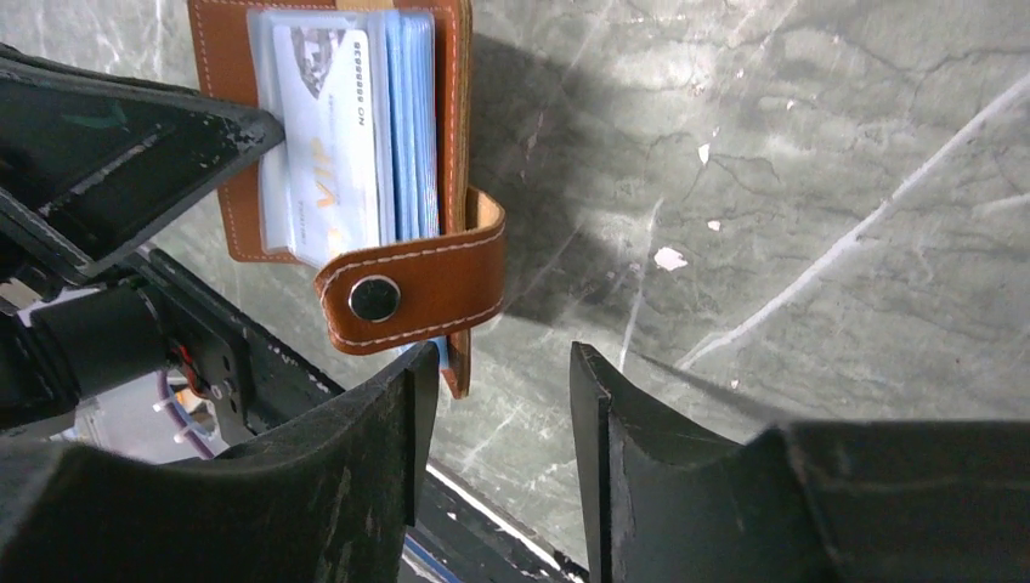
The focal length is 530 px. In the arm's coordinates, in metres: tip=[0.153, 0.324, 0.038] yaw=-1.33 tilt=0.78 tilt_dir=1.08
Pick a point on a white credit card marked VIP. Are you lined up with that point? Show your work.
White credit card marked VIP: at (320, 54)
Spot straight below the gripper: (558, 321)
Error right in the picture ≈ -0.079 m
Error up in the picture ≈ 0.081 m
Picture right, in the arm's axes = (cos(yaw), sin(yaw)) = (cos(-1.33), sin(-1.33)) = (0.238, -0.971)
Picture up, in the arm's axes = (-sin(yaw), cos(yaw)) = (0.971, 0.238)
Move = error right * picture right + error up * picture up = -0.079 * (0.238, -0.971) + 0.081 * (0.971, 0.238) = (0.060, 0.096) m
Goal = tip + move = (0.153, 0.324) + (0.060, 0.096) = (0.213, 0.420) m
Distance to move = sqrt(0.060^2 + 0.096^2) = 0.113 m
Lined up (within 0.02 m)? 0.113 >= 0.02, so no
